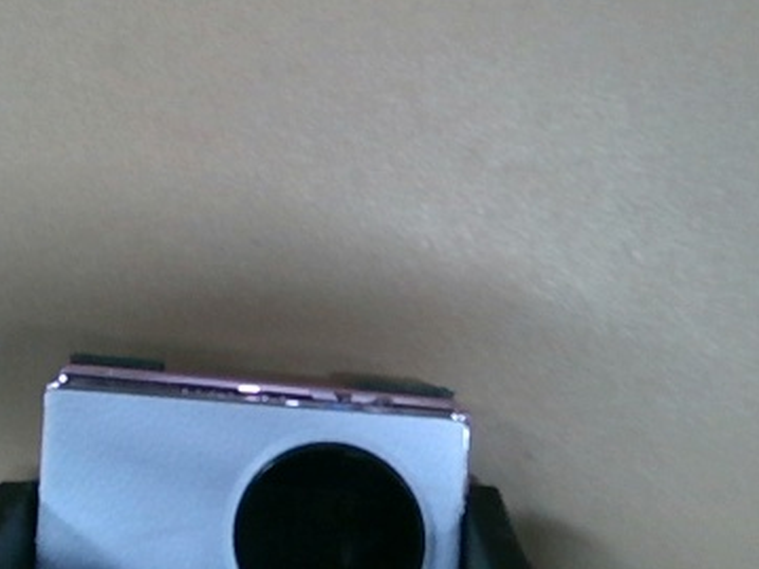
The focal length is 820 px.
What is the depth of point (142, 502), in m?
0.140
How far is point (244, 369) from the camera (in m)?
0.160
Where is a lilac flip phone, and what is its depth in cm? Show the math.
Pixel: (254, 555)
Edge pixels: (38, 538), (457, 566)
Apparent span = sqrt((457 - 38)^2 + (566 - 538)^2) = 420 px
Real span ≈ 7.2 cm
Distance from the camera = focal length * real span / apparent span = 820 * 7.2 / 420 = 14.1 cm
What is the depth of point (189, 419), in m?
0.140
